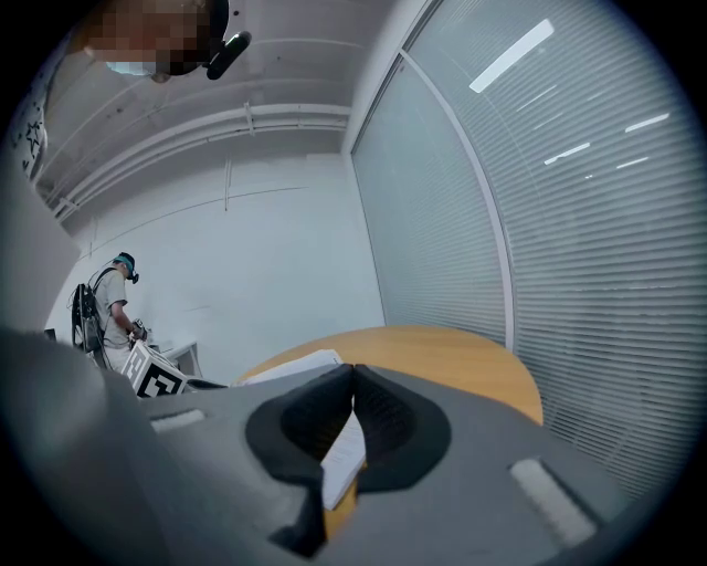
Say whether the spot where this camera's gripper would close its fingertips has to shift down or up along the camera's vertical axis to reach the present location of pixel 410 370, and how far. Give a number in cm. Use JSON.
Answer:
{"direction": "down", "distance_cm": 22.4}

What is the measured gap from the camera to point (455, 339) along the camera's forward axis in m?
0.59

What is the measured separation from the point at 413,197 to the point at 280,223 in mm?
1309

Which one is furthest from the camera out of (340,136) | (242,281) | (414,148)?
(340,136)

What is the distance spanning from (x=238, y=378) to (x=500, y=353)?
6.575 feet

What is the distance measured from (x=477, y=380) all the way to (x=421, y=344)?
30.3 cm

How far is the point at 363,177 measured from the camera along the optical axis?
143.5 cm

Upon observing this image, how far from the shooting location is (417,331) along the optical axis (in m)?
0.80

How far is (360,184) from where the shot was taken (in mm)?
1523

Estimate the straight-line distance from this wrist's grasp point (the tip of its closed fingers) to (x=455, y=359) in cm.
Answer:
52.0

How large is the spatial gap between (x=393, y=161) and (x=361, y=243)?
83.2cm

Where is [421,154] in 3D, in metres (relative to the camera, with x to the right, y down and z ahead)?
(0.364, -0.700, 0.753)

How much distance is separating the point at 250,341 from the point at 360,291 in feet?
3.94

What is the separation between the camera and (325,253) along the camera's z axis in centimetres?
165.9

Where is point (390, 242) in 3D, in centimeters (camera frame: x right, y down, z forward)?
(26.8, -29.3, 123.6)

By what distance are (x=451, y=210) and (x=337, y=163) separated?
1774 mm

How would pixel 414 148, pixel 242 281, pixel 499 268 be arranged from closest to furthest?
1. pixel 499 268
2. pixel 414 148
3. pixel 242 281

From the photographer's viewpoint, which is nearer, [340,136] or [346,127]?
[346,127]

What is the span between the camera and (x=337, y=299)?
163.9cm

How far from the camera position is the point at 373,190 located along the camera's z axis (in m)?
1.32

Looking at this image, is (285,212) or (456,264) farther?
(285,212)

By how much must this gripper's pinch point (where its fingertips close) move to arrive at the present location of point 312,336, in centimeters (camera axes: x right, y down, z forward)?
(-41.1, 48.4, 143.3)

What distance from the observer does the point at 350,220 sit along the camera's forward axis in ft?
5.82

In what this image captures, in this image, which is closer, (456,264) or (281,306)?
(456,264)

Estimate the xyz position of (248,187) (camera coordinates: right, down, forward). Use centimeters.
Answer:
(-118.7, -103.8, 151.5)

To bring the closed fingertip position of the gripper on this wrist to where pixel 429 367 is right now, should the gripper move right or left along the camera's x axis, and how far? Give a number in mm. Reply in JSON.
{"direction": "right", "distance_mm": 235}

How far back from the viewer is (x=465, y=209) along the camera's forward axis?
612mm
